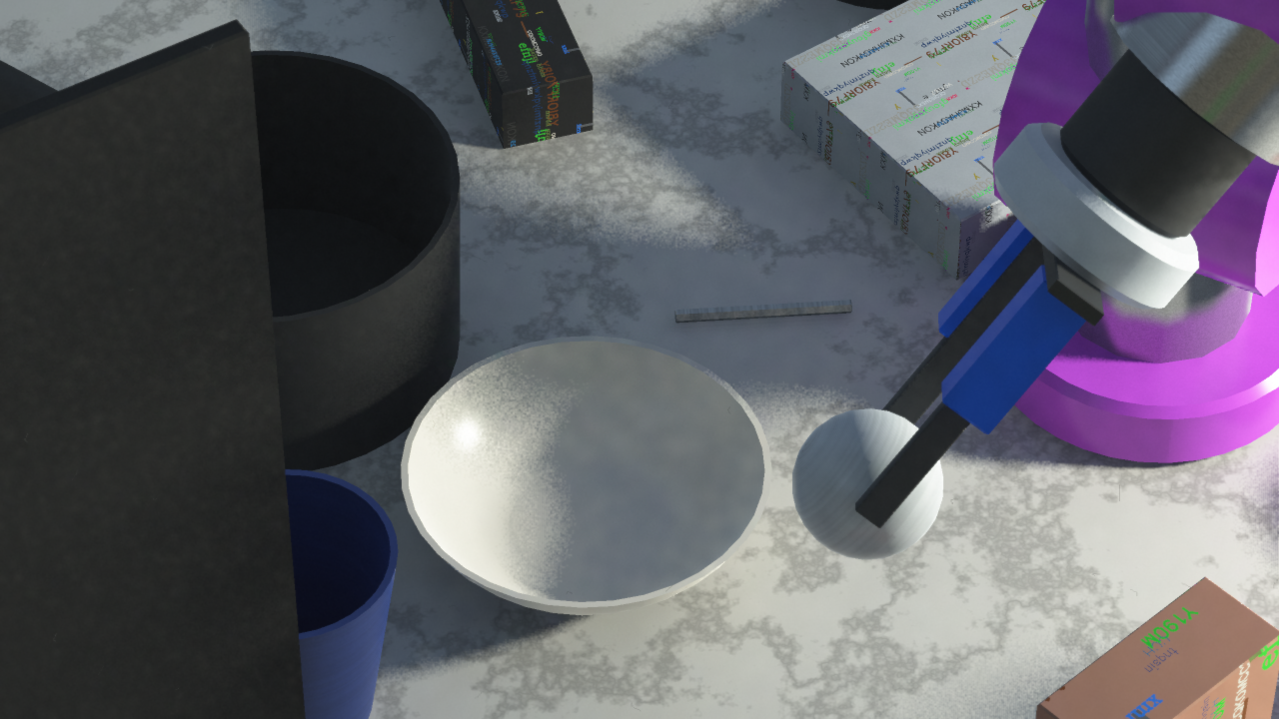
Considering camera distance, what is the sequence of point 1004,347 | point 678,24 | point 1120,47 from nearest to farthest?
point 1004,347 → point 1120,47 → point 678,24

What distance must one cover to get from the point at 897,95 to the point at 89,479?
25.17 inches

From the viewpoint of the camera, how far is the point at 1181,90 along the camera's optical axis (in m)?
1.490

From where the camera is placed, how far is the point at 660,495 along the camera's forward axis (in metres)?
1.854

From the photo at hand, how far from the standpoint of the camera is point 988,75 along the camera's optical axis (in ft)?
6.535

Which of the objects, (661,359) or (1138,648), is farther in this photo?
(661,359)

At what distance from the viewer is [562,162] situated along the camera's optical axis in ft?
6.580

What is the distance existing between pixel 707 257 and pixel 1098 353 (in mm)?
194

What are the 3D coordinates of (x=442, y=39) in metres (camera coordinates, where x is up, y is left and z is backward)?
(0.152, 0.094, -2.065)

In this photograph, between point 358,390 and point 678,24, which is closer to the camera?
point 358,390

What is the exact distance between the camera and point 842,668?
1793mm

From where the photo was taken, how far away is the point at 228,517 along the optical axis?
149.3 centimetres

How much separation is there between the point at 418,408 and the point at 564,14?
23.8cm

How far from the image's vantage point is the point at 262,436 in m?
1.476

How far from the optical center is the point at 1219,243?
1.780 meters

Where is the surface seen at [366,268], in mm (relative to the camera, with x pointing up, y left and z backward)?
(41, 122, -1951)

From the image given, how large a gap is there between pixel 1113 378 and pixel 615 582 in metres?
0.233
